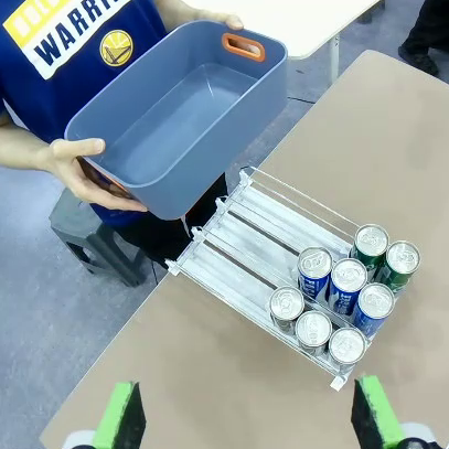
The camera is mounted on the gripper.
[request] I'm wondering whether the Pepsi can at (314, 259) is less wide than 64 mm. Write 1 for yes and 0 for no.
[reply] 1
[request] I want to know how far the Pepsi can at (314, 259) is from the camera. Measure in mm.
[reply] ~568 mm
